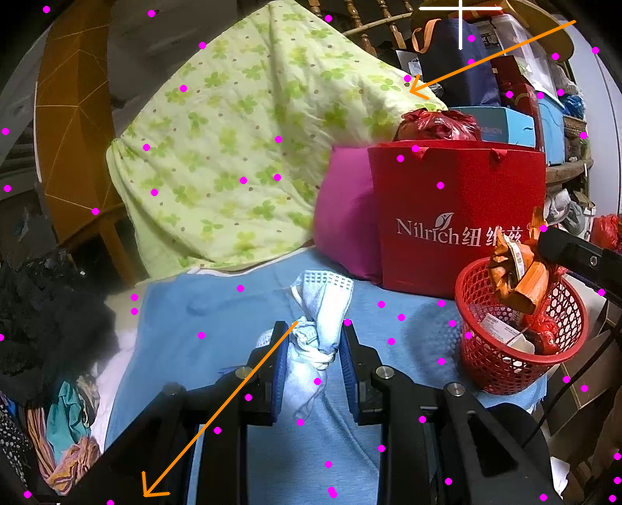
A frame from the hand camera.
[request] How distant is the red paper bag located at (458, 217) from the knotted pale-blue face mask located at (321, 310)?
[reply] About 0.346 m.
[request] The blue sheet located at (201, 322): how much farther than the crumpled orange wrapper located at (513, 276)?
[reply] About 0.534 m.
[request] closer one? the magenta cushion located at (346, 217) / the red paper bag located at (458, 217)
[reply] The red paper bag.
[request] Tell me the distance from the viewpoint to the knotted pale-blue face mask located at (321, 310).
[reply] About 0.114 m.
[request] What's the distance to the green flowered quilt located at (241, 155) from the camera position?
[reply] About 0.991 m.
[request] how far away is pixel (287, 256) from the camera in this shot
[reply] About 0.912 m.
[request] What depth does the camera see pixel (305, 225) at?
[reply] About 1.032 m.
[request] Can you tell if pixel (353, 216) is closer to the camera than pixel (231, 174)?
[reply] Yep.
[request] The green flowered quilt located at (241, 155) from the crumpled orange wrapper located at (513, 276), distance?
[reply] About 1.119 m.
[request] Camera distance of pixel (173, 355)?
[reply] About 0.521 m.
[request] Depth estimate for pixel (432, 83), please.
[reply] About 0.536 m.
